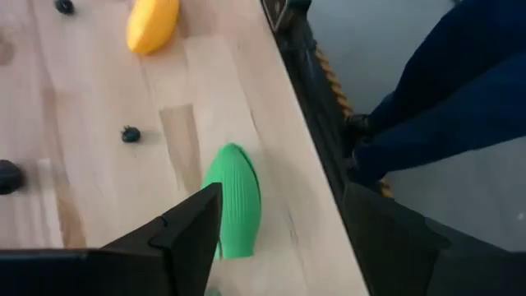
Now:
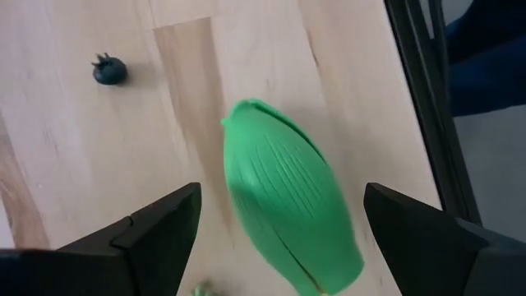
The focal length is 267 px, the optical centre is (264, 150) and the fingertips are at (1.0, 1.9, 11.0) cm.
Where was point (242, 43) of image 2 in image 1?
[211, 118]
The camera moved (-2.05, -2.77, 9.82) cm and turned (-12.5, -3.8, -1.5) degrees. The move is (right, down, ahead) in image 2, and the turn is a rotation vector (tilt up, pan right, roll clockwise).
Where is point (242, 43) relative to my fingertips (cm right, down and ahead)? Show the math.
In image 1: (211, 118)
Lens distortion: small
Corrected for the turn = (211, 118) rotated by (12.5, 3.8, 1.5) degrees = (229, 56)
Shift in x = 229 - 242 = -13 px
Pixels from centre = 229 - 264 = -35 px
Depth = (focal length × move right - pixels from centre × move ahead) / shift = (267 × (-2.05) - (-35) × 9.82) / (-13) = (-547.35 - (-343.7)) / (-13) = -203.65 / (-13) = 15.7 cm
Right of the camera = (x - centre x) × depth / focal length = (242 - 264) × 15.7 / 267 = -1.3 cm
Down from the camera = (y - centre y) × depth / focal length = (43 - 150) × 15.7 / 267 = -6.3 cm
From the fingertips = (right, down, depth) - fingertips = (-1.3, -6.3, 15.7) - (1.0, 1.9, 11.0) = (-2.3, -8.2, 4.7) cm
Between the fingers? no
